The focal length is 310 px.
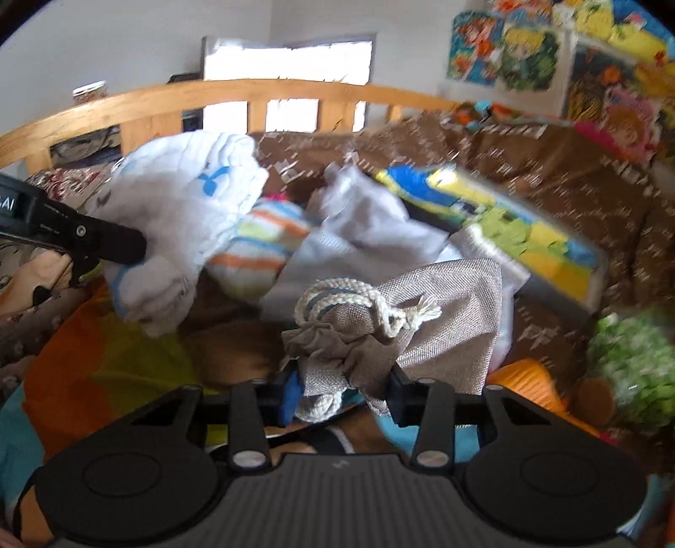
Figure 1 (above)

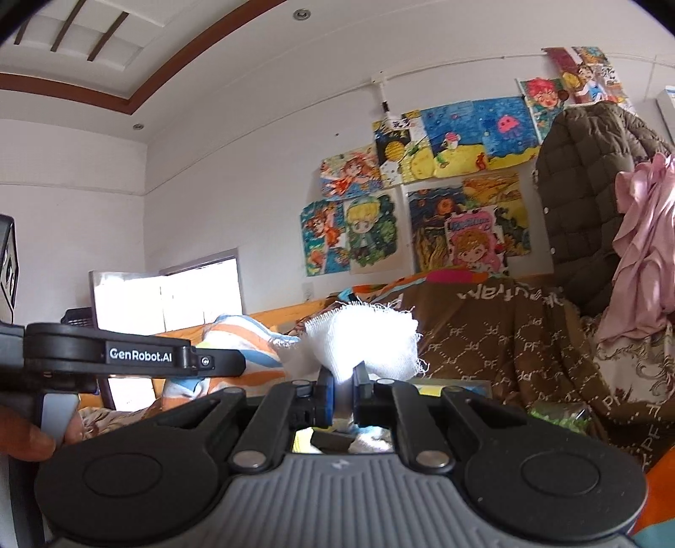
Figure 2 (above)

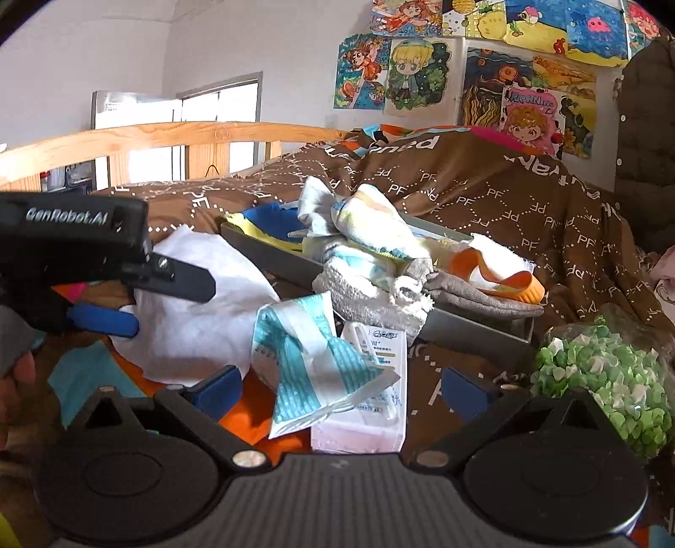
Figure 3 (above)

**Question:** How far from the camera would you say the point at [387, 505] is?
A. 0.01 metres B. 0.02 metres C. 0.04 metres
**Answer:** C.

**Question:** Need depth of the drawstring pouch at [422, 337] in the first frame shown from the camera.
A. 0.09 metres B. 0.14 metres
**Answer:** B.

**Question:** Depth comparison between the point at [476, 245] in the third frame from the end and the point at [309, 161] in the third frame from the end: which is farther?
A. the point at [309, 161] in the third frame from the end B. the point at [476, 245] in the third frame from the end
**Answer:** A.

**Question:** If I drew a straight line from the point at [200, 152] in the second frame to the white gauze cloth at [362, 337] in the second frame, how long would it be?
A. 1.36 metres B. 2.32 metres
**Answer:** B.

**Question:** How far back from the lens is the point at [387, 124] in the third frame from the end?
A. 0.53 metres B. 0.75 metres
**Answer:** B.

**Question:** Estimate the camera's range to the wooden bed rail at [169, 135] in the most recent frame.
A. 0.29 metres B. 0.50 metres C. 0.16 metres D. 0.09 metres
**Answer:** B.

